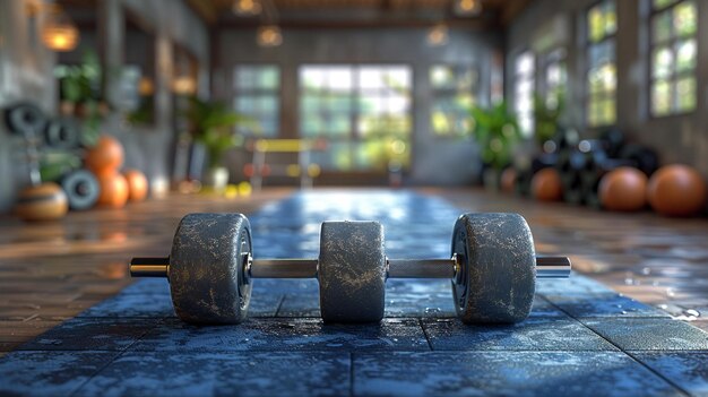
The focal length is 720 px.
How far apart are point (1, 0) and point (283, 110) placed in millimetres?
7024

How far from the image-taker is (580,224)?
16.2ft

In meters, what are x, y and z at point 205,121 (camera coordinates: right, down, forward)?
(-2.05, -1.06, 9.91)

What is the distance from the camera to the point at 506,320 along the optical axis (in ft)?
5.62

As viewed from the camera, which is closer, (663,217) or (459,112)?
(663,217)

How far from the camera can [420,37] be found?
40.1ft

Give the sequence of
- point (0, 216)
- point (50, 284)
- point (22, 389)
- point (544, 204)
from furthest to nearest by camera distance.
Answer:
point (544, 204), point (0, 216), point (50, 284), point (22, 389)

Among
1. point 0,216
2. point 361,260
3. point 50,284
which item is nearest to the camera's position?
point 361,260

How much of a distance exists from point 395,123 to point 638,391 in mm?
11178

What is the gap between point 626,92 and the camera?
23.2 feet

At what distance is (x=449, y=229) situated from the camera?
4500mm

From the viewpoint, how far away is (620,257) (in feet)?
10.5

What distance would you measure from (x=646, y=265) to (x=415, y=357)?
5.97 feet

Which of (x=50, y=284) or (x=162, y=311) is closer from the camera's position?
(x=162, y=311)

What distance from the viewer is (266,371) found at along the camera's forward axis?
1357 millimetres

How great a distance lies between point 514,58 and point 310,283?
32.6 ft

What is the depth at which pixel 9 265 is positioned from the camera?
2895 millimetres

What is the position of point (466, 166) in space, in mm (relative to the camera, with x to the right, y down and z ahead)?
(1953, -550, 12484)

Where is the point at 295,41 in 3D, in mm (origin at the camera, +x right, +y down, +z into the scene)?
(-988, -2667, 12203)

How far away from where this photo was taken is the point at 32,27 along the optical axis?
5867 millimetres

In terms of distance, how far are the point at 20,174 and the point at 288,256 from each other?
3532 mm

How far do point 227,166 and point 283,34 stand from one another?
8.05 feet

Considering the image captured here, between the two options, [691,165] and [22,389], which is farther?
[691,165]
